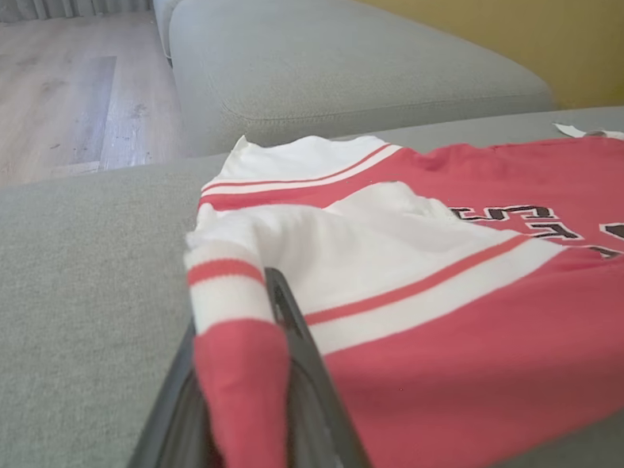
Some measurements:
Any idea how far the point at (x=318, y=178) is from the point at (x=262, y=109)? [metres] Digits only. 0.30
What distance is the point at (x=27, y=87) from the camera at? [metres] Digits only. 1.52
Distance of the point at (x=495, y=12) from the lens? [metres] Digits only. 0.82
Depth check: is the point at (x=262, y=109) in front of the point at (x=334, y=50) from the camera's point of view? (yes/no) Yes
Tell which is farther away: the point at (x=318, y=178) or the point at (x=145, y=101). point at (x=145, y=101)
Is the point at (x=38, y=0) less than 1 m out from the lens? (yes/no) No
